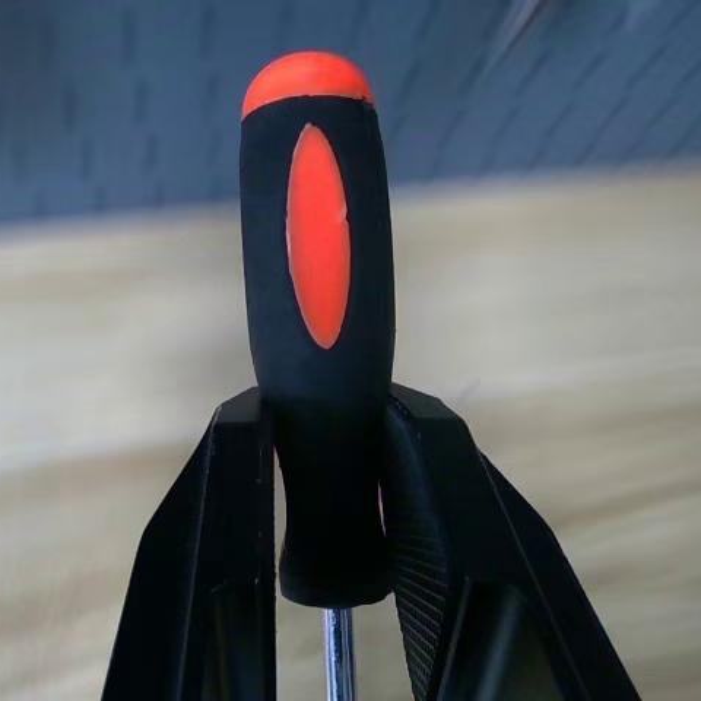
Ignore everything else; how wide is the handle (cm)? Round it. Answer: About 2 cm across.
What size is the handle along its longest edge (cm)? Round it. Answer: close to 9 cm
